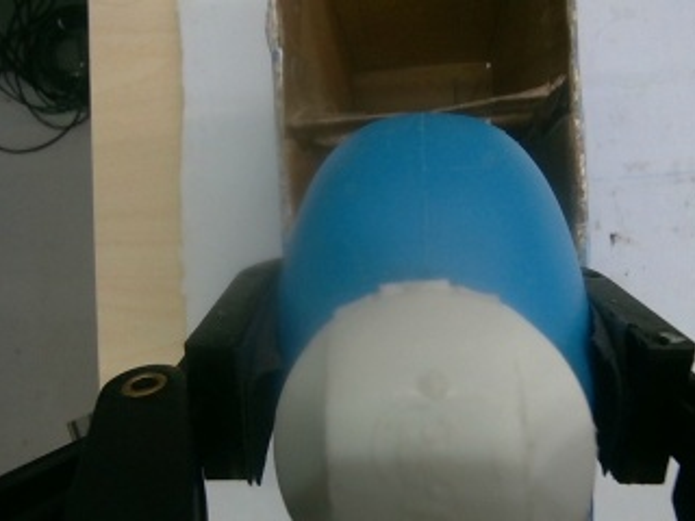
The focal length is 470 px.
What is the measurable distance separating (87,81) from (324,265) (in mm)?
1240

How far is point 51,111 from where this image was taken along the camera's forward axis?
1.15 m

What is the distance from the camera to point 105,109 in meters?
0.40

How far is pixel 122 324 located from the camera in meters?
0.38

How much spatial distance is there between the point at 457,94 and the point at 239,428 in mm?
304

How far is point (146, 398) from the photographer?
0.222ft

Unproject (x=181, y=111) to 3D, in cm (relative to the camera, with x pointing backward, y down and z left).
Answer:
(-37.9, -11.8, 13.1)

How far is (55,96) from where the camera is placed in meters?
1.12

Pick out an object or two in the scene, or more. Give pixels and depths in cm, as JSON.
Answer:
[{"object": "blue box", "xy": [420, 66], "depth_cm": 32.6}]

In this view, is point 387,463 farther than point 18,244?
No

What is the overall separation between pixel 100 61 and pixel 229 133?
0.458ft

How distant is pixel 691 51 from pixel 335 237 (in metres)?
0.35

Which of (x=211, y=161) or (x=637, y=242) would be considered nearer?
(x=637, y=242)

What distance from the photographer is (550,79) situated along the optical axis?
0.17 meters

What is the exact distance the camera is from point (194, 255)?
36.2 centimetres

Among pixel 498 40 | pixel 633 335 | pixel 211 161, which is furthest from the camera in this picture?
pixel 211 161

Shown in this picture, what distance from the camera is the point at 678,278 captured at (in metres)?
0.30

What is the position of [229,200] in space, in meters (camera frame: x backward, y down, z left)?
(-0.359, -0.045, 0.088)
